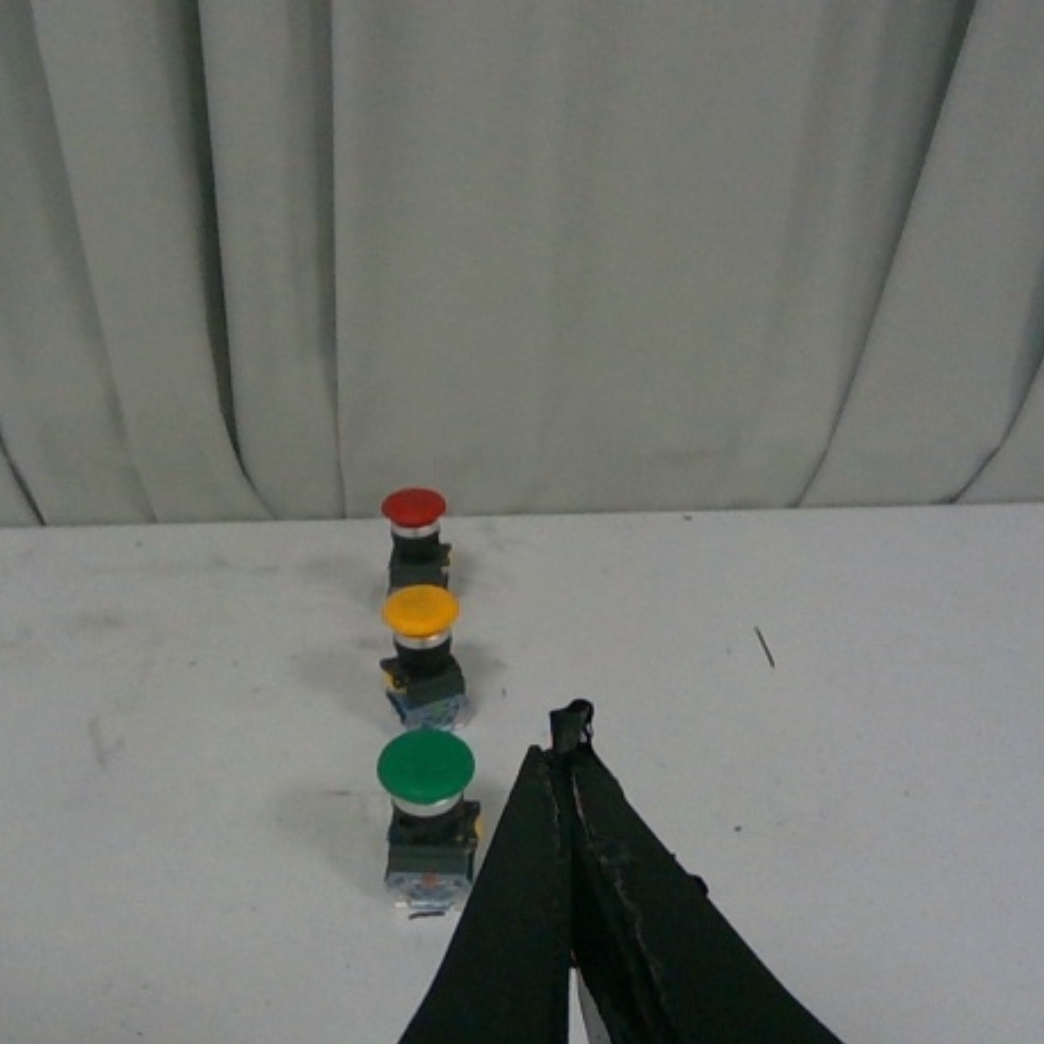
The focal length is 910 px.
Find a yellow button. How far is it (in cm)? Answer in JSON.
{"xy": [416, 611], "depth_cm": 44.2}
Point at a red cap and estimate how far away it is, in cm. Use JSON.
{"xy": [412, 508], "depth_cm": 53.5}
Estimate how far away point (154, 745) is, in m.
0.478
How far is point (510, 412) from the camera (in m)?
0.613
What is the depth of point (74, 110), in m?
0.486
